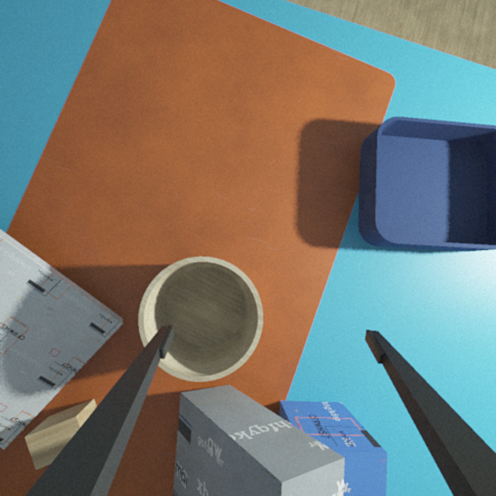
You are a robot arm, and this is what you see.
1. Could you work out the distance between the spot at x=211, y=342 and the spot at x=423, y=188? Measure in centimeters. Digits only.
25.6
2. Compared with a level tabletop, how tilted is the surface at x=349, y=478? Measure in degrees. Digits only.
0
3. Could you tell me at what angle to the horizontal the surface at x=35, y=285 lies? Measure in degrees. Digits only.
20
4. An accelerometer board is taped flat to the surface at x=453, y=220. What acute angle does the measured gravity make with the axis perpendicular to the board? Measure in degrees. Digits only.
0
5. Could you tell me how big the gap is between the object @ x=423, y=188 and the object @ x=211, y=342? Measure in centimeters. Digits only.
12.2
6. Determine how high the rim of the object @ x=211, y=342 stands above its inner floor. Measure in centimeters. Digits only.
7.1
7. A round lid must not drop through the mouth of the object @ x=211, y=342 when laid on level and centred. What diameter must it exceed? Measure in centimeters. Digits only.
8.0
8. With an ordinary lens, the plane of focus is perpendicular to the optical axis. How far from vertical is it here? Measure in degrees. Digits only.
84
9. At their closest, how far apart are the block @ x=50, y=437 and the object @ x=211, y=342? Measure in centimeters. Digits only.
8.5
